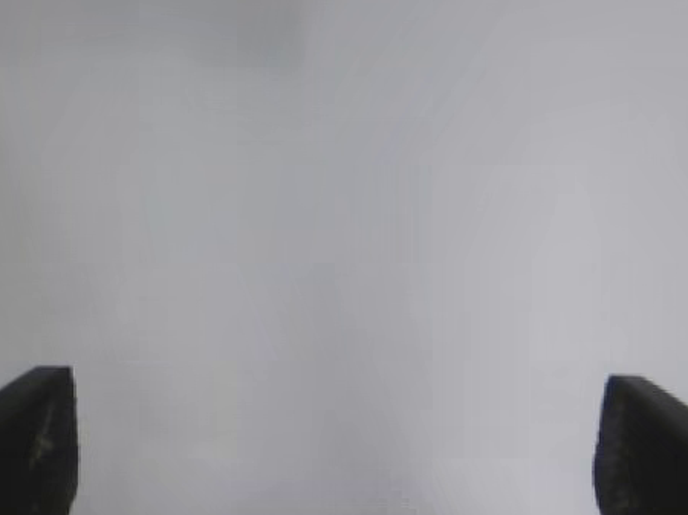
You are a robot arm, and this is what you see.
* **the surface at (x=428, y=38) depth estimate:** 10 inches.
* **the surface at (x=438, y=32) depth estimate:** 10 inches.
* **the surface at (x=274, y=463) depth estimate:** 12 inches.
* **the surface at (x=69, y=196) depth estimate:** 10 inches.
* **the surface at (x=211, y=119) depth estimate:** 10 inches.
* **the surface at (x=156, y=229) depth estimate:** 11 inches.
